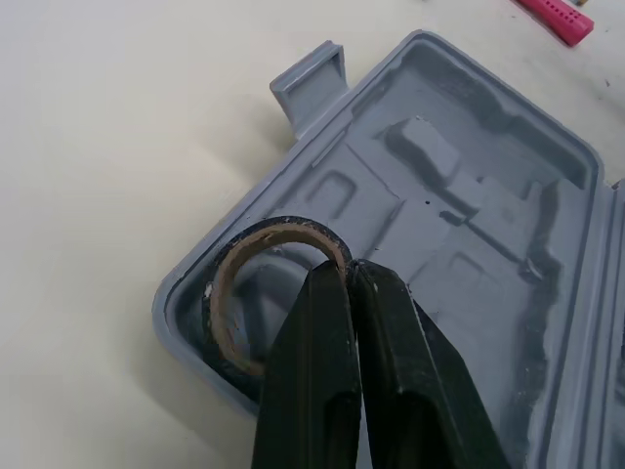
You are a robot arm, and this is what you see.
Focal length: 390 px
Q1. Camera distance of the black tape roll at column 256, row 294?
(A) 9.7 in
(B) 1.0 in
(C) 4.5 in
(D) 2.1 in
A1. C

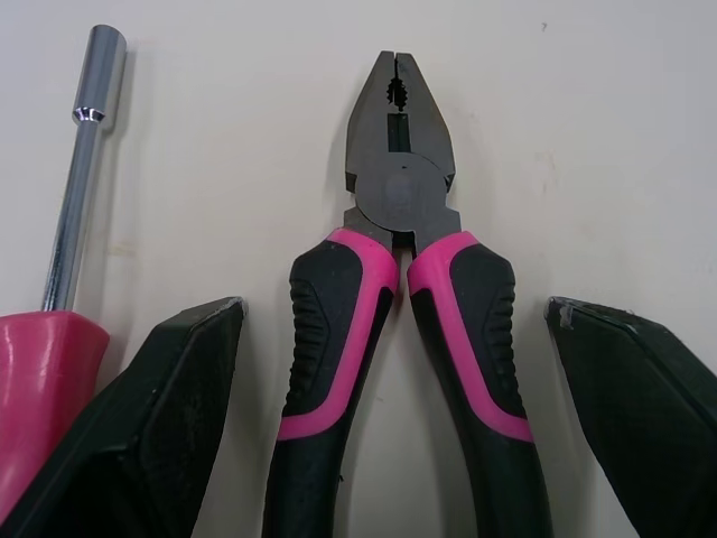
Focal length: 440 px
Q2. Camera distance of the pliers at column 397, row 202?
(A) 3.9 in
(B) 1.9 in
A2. A

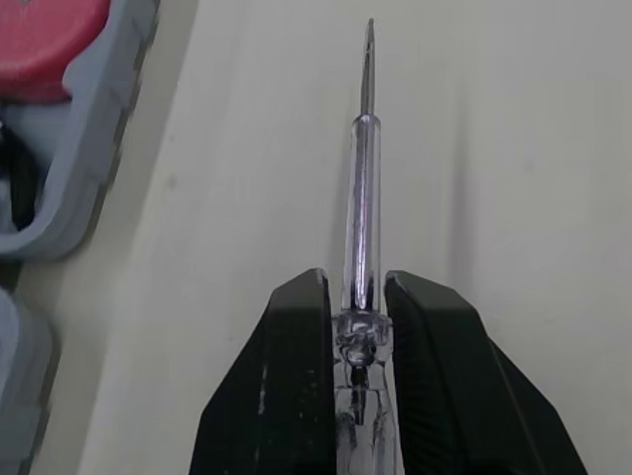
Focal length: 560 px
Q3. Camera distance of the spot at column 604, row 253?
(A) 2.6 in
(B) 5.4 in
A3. B

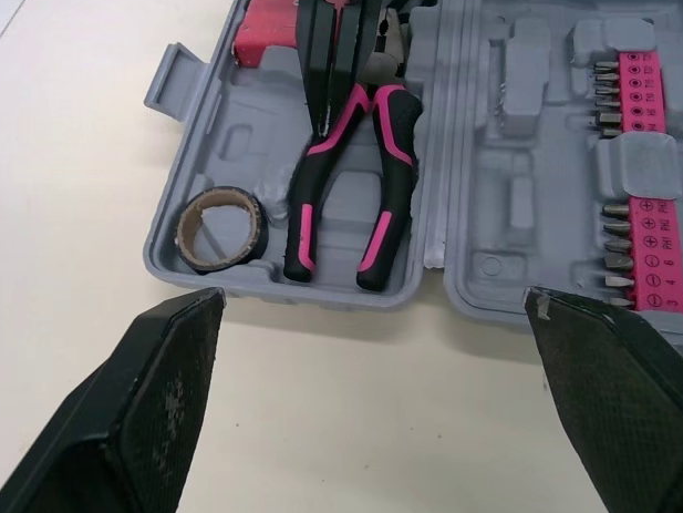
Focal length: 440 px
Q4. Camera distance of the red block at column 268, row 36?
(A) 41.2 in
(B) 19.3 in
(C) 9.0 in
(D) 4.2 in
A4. C

